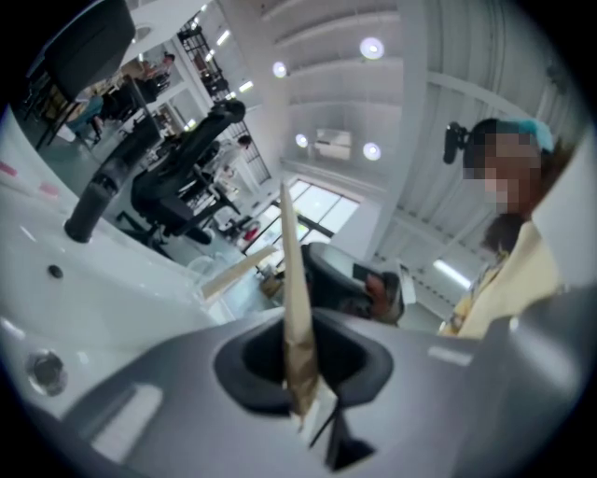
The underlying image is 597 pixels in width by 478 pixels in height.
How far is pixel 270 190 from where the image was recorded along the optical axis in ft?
19.37

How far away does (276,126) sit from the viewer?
5215 mm

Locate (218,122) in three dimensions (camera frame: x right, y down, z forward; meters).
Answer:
(-0.410, -0.585, 0.527)

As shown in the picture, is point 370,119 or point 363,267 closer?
point 363,267

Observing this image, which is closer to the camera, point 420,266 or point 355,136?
point 420,266

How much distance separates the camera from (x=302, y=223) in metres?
5.08

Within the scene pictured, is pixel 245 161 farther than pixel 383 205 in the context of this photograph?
Yes

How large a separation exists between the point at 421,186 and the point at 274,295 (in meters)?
3.29

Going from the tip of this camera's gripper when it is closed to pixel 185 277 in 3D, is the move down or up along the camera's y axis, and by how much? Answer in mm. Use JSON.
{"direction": "down", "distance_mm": 31}

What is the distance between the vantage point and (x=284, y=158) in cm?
637.3

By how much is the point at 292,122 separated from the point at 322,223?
16.559 ft

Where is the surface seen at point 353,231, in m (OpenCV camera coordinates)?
(1.614, -0.207, 4.123)

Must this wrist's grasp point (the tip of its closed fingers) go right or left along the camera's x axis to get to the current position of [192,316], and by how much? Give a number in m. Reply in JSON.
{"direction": "left", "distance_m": 0.192}

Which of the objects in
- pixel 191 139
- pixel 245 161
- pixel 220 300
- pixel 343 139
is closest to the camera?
pixel 220 300

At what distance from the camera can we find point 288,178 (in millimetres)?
6128

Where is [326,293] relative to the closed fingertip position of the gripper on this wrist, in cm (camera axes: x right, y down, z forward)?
(2.5, 1.3, 5.3)

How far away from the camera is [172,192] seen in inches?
20.88

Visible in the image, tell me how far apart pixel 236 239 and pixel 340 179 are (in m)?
4.52

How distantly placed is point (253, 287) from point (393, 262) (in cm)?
352.0

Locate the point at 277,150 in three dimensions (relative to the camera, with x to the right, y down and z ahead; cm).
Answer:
(-107.2, -417.7, 597.4)

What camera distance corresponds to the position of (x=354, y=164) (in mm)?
5042

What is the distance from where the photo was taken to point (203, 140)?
1.731 ft

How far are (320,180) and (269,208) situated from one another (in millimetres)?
2462

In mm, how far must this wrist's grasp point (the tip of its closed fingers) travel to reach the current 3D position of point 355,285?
62

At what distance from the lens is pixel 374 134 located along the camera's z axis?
3.63 m

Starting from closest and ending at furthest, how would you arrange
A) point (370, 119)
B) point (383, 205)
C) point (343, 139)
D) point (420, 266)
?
1. point (383, 205)
2. point (420, 266)
3. point (370, 119)
4. point (343, 139)

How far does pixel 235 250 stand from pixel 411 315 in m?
5.39
